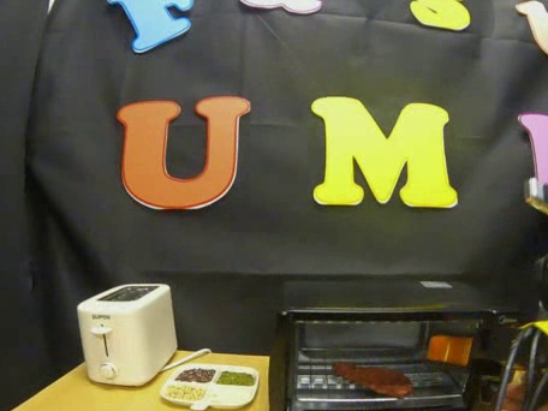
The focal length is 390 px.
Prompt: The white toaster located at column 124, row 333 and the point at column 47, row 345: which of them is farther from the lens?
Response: The point at column 47, row 345

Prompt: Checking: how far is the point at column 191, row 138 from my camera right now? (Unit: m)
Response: 0.827 m

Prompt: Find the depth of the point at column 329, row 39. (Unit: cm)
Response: 86.3 cm

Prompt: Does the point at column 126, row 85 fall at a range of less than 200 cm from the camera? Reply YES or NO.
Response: YES

